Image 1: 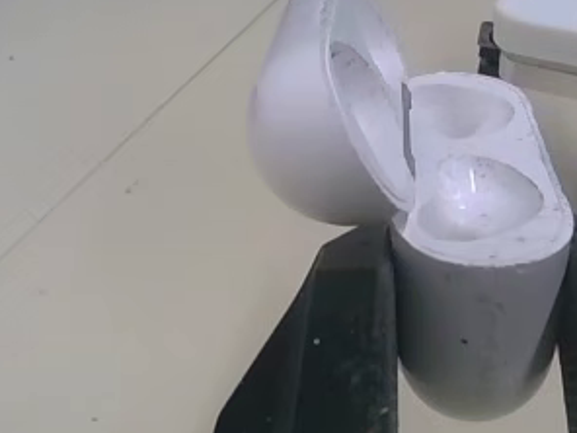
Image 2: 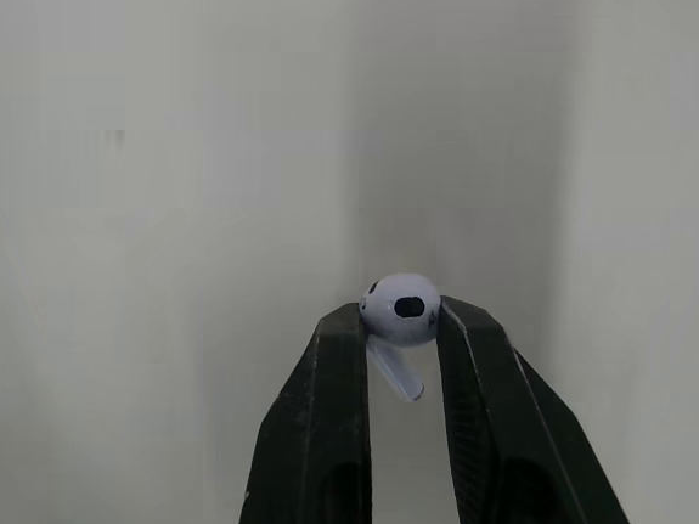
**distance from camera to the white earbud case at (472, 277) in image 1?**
The depth is 0.077 m.

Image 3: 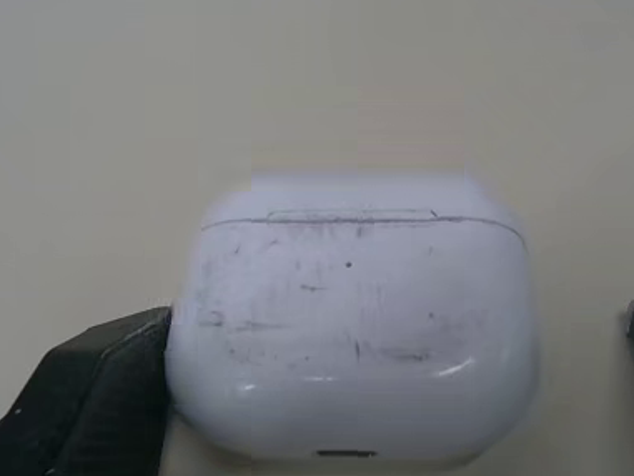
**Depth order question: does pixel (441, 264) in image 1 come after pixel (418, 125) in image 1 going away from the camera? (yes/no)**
No.

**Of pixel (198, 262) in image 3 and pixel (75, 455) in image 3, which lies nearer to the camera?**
The closer one is pixel (75, 455) in image 3.

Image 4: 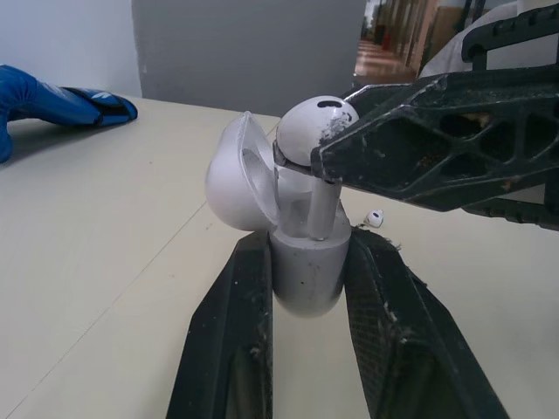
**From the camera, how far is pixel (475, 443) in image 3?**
The camera is 0.078 m from pixel (475, 443) in image 3.

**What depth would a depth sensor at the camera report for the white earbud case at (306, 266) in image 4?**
Somewhere near 0.080 m.

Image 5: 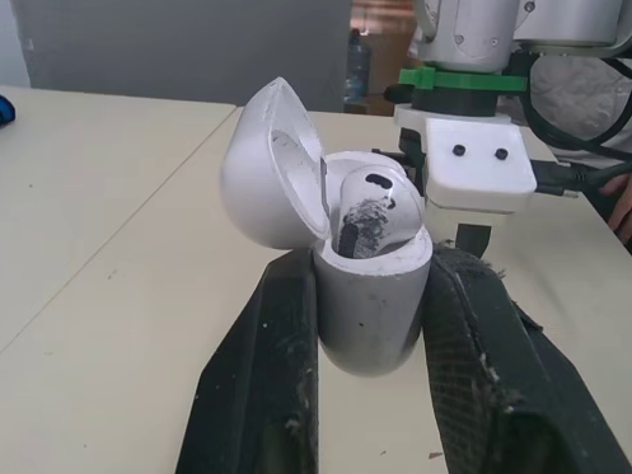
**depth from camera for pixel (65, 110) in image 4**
I'd say 0.446 m.

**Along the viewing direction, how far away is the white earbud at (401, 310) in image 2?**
I'd estimate 0.092 m.

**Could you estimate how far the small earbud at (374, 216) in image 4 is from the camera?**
Its depth is about 0.320 m.

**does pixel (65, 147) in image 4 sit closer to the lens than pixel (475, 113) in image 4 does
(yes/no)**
No.

